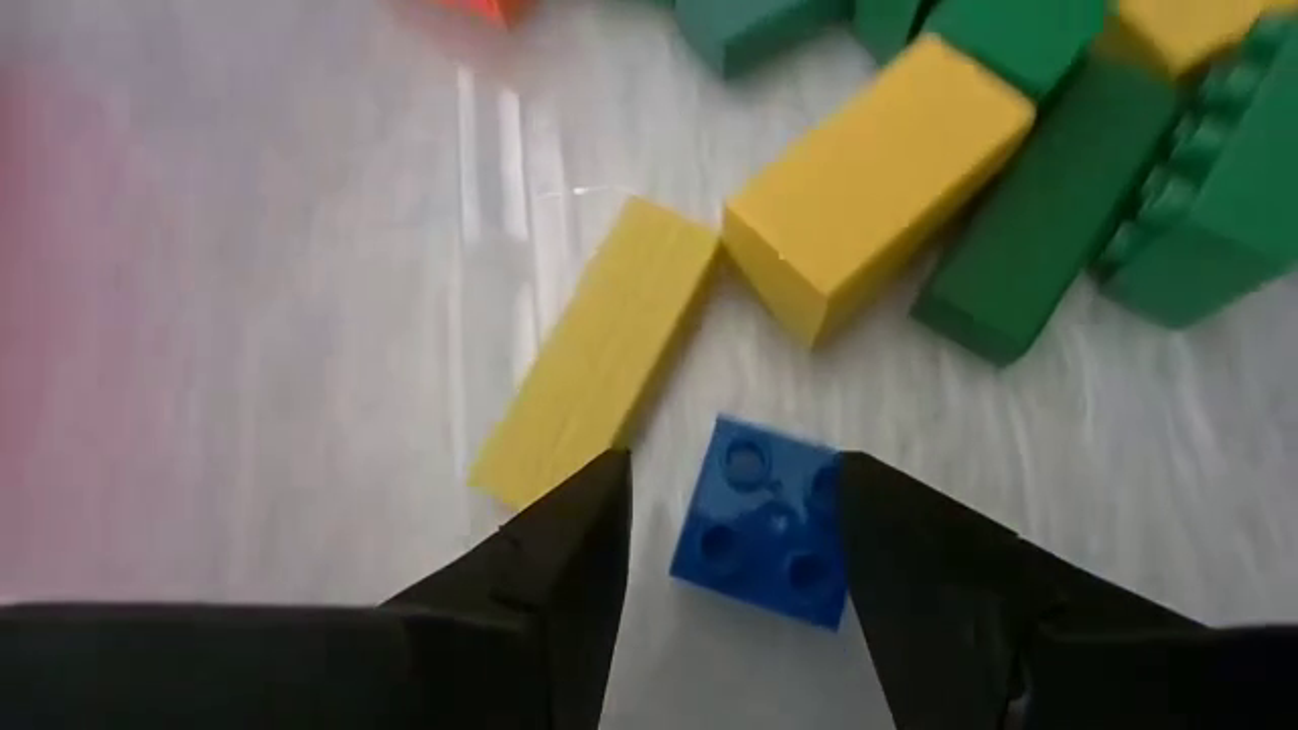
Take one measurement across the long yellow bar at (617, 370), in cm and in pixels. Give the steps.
Real size ≈ 2.6 cm
Endpoints: (551, 333), (655, 392)
Size in the image = √((655 − 551)² + (392 − 333)²) = 120 px
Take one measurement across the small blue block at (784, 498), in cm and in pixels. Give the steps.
Real size ≈ 3.1 cm
Endpoints: (752, 602), (802, 441)
Size in the image = √((802 − 752)² + (602 − 441)²) = 169 px
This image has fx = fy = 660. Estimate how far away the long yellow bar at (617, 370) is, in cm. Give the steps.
Depth = focal length × real size / size in the image = 660 × 2.6 / 120 = 14.3 cm
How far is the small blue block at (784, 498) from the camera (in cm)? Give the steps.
Depth = focal length × real size / size in the image = 660 × 3.1 / 169 = 12.1 cm
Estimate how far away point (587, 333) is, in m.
0.141
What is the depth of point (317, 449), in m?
0.153
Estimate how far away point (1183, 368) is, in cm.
14.3
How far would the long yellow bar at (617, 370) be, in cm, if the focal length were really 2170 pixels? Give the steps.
Depth = focal length × real size / size in the image = 2170 × 2.6 / 120 = 47.0 cm
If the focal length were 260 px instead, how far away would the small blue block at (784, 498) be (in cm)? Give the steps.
Depth = focal length × real size / size in the image = 260 × 3.1 / 169 = 4.8 cm
